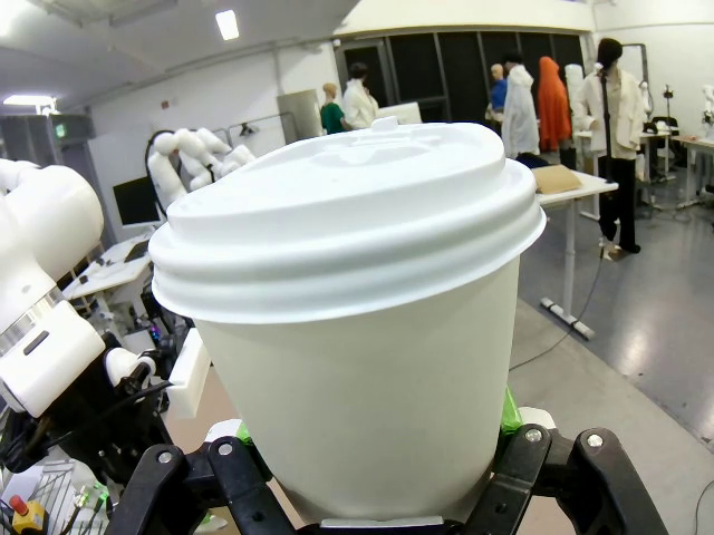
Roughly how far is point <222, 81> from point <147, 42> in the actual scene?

83.8 in

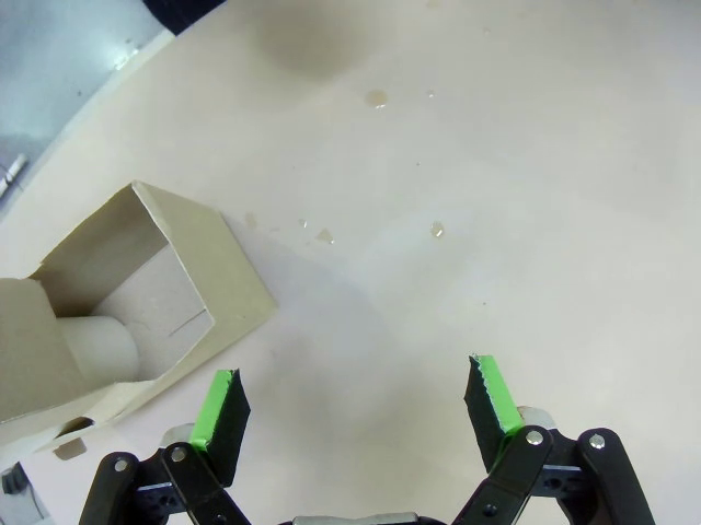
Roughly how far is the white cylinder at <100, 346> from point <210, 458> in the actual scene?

7.0 in

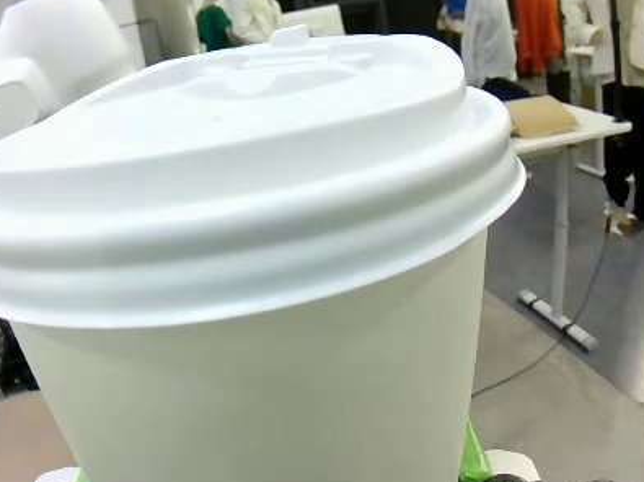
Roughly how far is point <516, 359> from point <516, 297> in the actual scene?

17.8 in

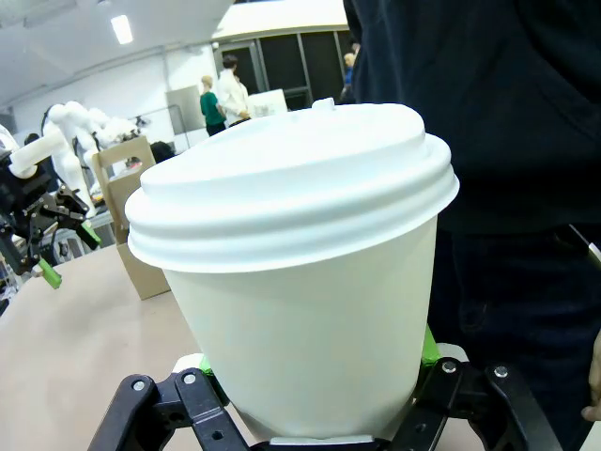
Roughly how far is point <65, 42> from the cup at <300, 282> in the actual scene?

184.6 in

